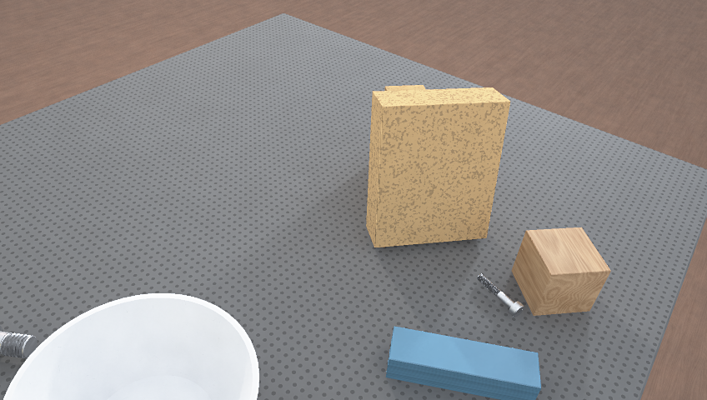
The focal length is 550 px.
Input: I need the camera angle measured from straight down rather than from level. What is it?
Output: Approximately 50°.
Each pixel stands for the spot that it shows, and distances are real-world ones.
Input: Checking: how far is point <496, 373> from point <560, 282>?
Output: Approximately 0.118 m.
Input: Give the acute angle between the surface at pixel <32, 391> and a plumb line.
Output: Approximately 24°.
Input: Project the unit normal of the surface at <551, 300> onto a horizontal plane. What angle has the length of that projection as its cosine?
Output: Approximately 0°.
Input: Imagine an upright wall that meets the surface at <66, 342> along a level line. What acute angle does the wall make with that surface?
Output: Approximately 21°.
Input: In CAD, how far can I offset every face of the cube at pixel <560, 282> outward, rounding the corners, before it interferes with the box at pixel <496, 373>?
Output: Approximately 0.066 m.
